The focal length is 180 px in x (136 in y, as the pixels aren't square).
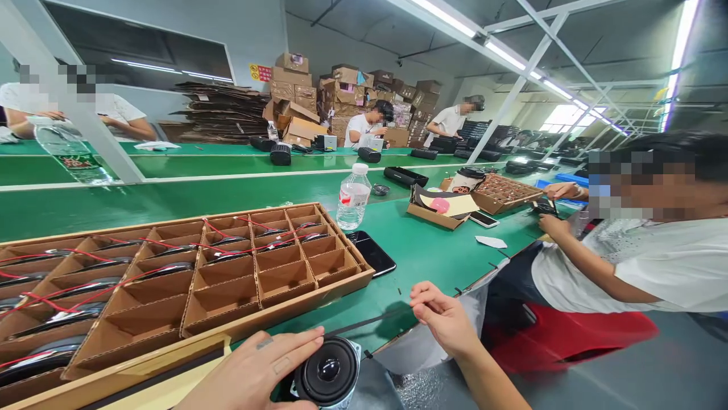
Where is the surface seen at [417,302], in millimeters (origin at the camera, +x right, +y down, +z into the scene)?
(72, 171, 236)

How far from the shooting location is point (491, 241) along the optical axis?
0.51m

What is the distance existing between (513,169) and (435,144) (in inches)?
31.68

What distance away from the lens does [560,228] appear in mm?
562

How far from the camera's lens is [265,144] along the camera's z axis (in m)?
1.10

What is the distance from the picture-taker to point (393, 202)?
647 mm

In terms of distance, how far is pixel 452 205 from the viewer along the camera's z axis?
0.59 metres

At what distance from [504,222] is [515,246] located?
179 mm

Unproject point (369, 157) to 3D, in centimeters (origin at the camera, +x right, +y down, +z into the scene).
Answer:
(4.3, -40.6, 114.1)

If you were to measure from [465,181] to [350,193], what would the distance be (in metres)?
0.47

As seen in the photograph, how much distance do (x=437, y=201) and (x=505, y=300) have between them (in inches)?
24.68

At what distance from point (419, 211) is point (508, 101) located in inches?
57.33

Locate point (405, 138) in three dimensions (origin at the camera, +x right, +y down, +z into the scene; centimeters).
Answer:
(104.6, -218.9, 437.3)

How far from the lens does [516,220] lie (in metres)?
0.69

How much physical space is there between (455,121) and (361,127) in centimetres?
118.1

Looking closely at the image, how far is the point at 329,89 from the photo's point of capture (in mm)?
3168

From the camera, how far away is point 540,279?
62.4 cm

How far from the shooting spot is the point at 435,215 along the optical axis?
0.53 meters
